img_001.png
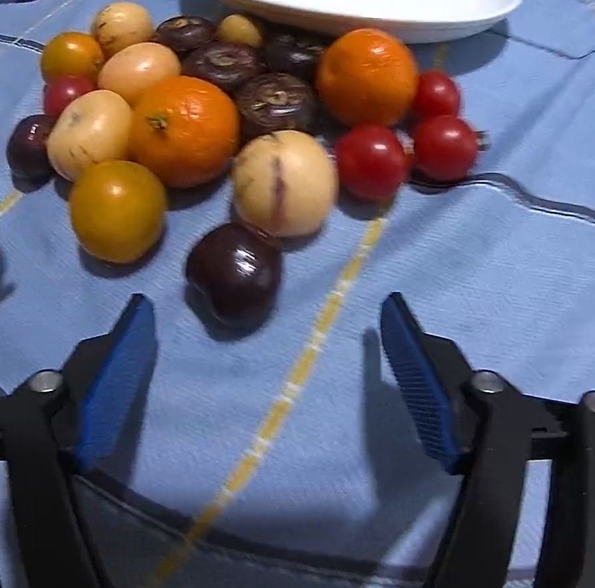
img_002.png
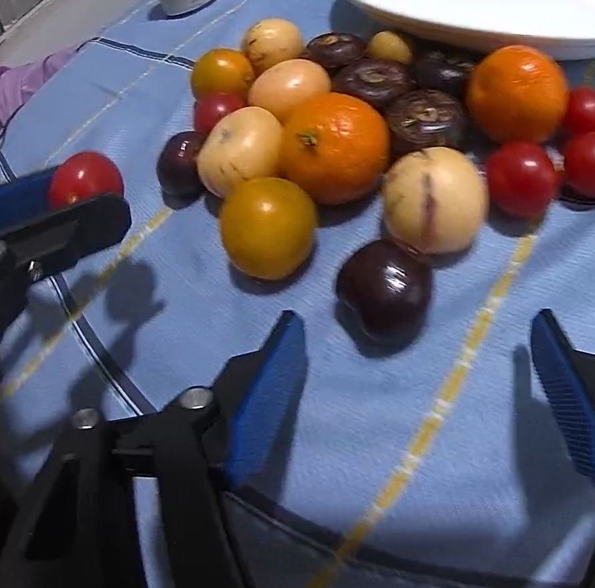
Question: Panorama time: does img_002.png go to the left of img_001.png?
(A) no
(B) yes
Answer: (B)

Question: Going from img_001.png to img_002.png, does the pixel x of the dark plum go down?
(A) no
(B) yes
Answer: (A)

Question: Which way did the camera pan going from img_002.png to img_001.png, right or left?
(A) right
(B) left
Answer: (A)

